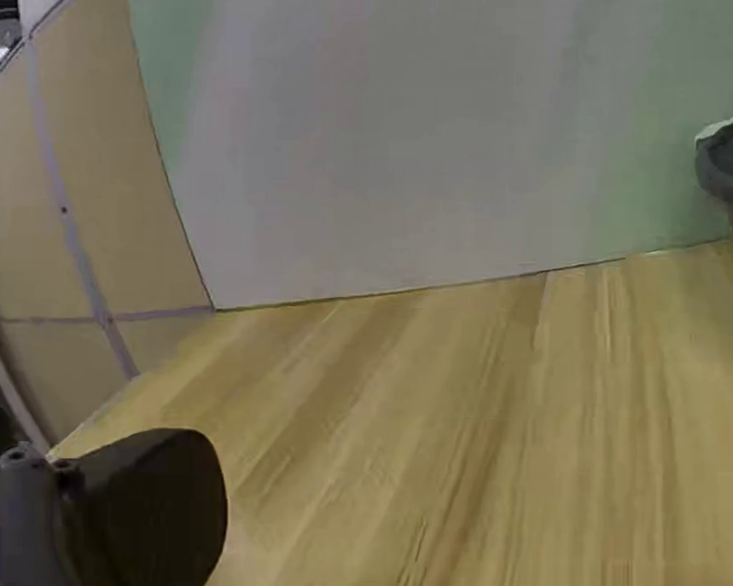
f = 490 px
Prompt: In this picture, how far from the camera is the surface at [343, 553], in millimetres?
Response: 308 millimetres

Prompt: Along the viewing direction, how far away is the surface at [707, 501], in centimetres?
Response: 22.1 centimetres

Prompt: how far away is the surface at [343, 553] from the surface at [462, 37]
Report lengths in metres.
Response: 0.518 metres

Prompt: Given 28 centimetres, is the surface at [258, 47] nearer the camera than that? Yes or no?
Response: no

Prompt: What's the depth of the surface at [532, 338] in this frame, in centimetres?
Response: 45.8 centimetres

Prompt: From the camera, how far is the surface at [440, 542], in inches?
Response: 11.3 inches

